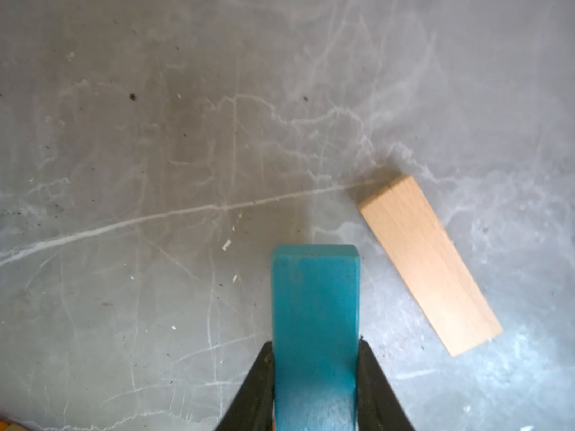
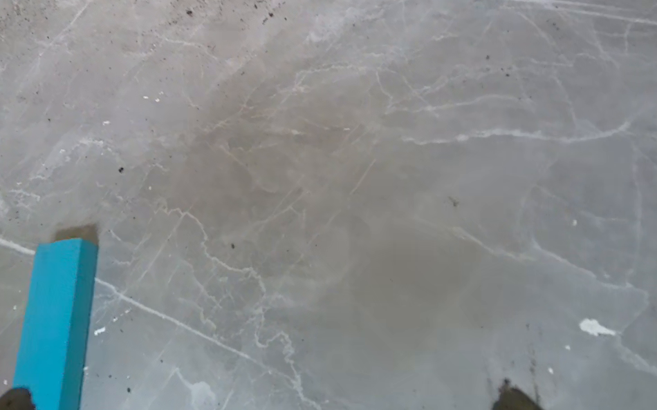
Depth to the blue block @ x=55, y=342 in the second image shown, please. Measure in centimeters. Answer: 21.1 centimetres
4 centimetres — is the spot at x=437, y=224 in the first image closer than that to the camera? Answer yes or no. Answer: No
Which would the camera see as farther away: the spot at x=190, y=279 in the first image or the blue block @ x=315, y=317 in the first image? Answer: The spot at x=190, y=279 in the first image
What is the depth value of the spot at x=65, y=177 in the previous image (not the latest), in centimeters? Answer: 14.6 centimetres
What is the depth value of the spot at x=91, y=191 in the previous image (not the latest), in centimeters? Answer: 14.4 centimetres
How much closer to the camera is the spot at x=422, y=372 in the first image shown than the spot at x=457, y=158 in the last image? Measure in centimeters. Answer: 9.5 centimetres
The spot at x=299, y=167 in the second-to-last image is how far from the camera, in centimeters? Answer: 11.8 centimetres
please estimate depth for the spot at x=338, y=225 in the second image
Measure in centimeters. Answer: 21.8 centimetres
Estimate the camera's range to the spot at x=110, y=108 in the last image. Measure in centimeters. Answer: 27.1 centimetres
